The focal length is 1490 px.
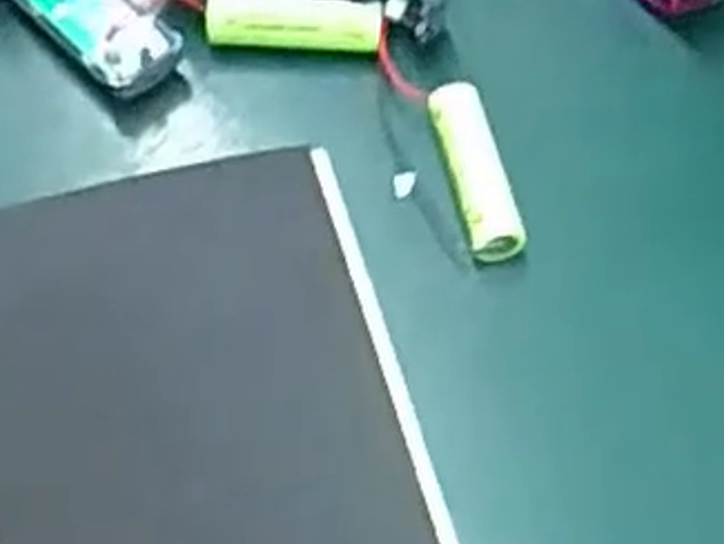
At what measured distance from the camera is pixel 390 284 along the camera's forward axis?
0.387 meters

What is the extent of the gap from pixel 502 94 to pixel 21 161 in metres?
0.138

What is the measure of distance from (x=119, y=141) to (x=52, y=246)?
0.148 ft

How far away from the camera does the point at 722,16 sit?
0.432 m

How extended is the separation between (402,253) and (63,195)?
0.092m

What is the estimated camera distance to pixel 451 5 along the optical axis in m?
0.440

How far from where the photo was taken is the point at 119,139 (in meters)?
0.424

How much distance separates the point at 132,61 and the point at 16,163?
0.043 metres

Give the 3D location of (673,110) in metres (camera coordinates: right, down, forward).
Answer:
(0.088, -0.046, 0.423)

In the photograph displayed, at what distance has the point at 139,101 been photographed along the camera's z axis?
42.9 centimetres

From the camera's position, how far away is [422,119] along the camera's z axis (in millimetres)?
416

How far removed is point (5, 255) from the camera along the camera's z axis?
39.0 centimetres

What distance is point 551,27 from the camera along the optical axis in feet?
1.441

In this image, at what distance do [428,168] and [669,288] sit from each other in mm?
73

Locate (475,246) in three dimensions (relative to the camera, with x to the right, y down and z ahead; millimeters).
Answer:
(30, -7, 392)

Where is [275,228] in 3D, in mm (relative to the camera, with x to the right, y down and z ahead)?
(-22, -11, 386)

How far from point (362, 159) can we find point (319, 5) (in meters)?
0.048

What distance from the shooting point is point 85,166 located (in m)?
0.406
